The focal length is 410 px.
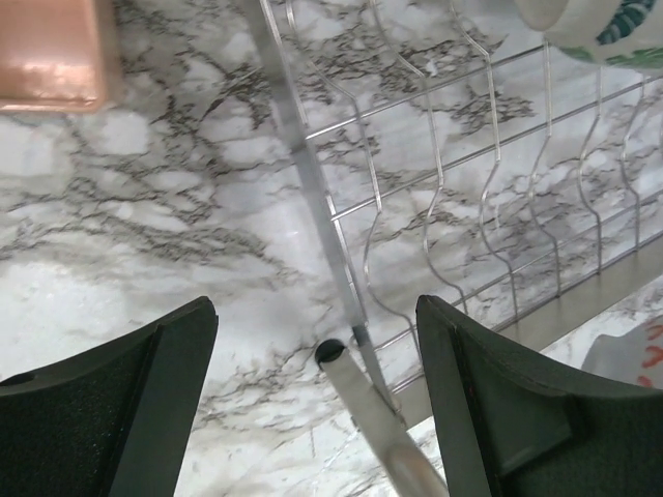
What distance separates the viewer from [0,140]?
17.2 centimetres

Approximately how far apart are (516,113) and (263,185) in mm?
179

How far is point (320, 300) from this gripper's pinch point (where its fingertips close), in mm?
114

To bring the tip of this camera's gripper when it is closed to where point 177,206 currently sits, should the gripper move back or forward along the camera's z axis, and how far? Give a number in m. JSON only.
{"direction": "forward", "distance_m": 0.060}

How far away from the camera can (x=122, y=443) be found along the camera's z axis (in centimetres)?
8.3

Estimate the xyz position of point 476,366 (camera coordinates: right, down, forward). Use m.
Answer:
(0.032, 0.025, 0.091)

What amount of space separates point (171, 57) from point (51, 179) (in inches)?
3.10

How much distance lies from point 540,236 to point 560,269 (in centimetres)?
4.7

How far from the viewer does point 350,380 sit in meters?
0.248

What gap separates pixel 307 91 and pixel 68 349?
186mm

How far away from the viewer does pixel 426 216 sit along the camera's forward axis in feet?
0.893

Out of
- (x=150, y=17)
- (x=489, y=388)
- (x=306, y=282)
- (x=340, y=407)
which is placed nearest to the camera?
(x=489, y=388)

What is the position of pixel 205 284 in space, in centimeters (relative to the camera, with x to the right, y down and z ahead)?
(-7.3, 1.7, 22.9)

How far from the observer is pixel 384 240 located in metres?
0.266

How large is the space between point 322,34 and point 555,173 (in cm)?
20.6

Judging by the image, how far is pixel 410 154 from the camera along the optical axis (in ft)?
0.827

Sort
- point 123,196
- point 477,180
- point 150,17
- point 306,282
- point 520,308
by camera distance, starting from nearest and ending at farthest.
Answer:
point 150,17 → point 123,196 → point 306,282 → point 477,180 → point 520,308

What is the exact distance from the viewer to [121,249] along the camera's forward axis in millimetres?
206

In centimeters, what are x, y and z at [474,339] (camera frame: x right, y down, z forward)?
(3.4, 2.1, 9.9)

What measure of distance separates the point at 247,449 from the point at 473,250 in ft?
0.706

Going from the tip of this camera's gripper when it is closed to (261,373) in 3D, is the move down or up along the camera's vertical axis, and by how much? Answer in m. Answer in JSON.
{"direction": "down", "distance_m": 0.059}

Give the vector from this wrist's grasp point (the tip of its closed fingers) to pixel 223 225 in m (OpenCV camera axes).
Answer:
(-0.054, -0.034, 0.073)

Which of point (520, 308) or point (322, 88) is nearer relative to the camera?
point (322, 88)

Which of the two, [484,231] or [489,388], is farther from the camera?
[484,231]

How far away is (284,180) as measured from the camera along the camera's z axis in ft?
0.743

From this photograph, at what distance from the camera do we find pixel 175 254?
0.217 metres
